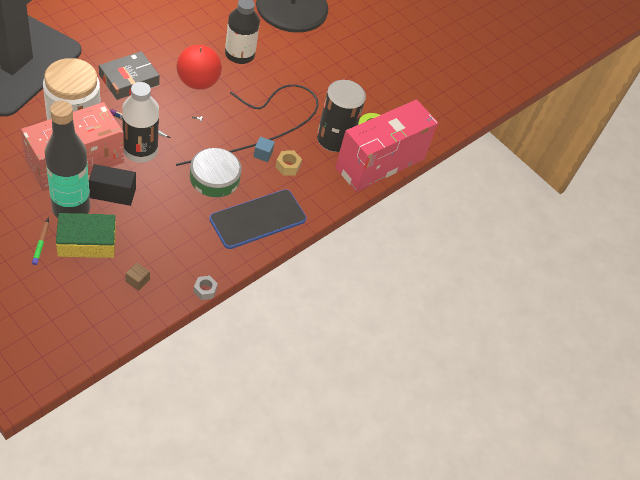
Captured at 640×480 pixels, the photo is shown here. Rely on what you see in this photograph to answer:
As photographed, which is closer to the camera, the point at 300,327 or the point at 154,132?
the point at 154,132

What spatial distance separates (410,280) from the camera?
90.22 inches

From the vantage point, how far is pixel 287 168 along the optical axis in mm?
1539

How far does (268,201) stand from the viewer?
1.506 meters

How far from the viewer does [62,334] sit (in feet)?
4.315

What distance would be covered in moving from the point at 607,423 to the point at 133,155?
1323 mm

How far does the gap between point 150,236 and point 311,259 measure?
0.878m

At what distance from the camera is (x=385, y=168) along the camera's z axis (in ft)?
5.110

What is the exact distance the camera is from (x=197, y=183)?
148.4cm

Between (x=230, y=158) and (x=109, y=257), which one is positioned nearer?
(x=109, y=257)

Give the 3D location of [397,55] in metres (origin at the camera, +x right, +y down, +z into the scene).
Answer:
(0.153, -0.364, 1.775)

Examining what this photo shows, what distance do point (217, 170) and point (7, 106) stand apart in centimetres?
37.9

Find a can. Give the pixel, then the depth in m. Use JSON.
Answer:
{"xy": [215, 172], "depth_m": 1.488}

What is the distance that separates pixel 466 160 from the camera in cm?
256.1

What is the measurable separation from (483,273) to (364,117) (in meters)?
0.844

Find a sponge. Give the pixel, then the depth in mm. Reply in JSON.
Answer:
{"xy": [86, 235], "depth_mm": 1370}

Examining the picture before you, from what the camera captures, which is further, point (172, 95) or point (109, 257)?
point (172, 95)

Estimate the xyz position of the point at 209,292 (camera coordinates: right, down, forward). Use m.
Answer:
(-0.169, 0.080, 1.377)

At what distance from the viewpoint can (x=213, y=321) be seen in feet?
6.989
